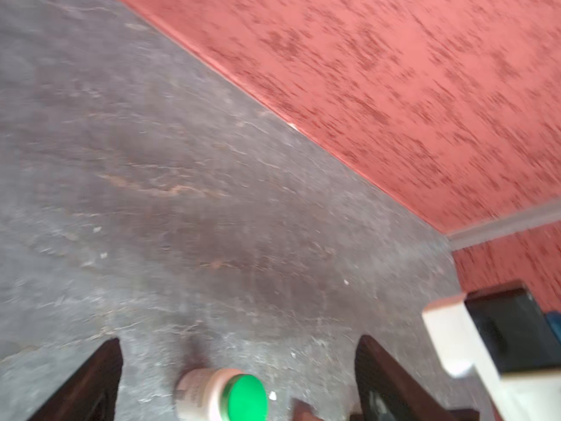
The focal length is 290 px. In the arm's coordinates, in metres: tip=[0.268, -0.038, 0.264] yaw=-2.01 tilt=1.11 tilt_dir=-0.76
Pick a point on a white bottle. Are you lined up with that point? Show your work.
White bottle: at (220, 397)
Where the gripper would land if lowered straight down: (89, 371)
Gap right in the picture ≈ 0.093 m
Gap up in the picture ≈ -0.018 m
Picture right, in the arm's axes = (cos(yaw), sin(yaw)) = (cos(-2.01), sin(-2.01)) = (-0.425, -0.905)
Picture up, in the arm's axes = (-sin(yaw), cos(yaw)) = (0.905, -0.425)
Move = gap right × picture right + gap up × picture up = 0.093 × (-0.425, -0.905) + (-0.018) × (0.905, -0.425) = (-0.056, -0.077) m
Target = tip + move = (0.268, -0.038) + (-0.056, -0.077) = (0.212, -0.115) m
Distance to move = √((-0.056)² + (-0.077)²) = 0.095 m
Lined up (within 0.02 m)? 0.095 ≥ 0.02, so no
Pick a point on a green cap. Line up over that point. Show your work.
Green cap: at (246, 397)
Where the gripper would land if lowered straight down: (89, 371)
Gap right in the picture ≈ 0.108 m
Gap up in the picture ≈ -0.018 m
Picture right, in the arm's axes = (cos(yaw), sin(yaw)) = (cos(-2.01), sin(-2.01)) = (-0.425, -0.905)
Picture up, in the arm's axes = (-sin(yaw), cos(yaw)) = (0.905, -0.425)
Move = gap right × picture right + gap up × picture up = 0.108 × (-0.425, -0.905) + (-0.018) × (0.905, -0.425) = (-0.062, -0.090) m
Target = tip + move = (0.268, -0.038) + (-0.062, -0.090) = (0.206, -0.128) m
Distance to move = √((-0.062)² + (-0.090)²) = 0.109 m
Lined up before the move (within 0.02 m)? 0.109 ≥ 0.02, so no
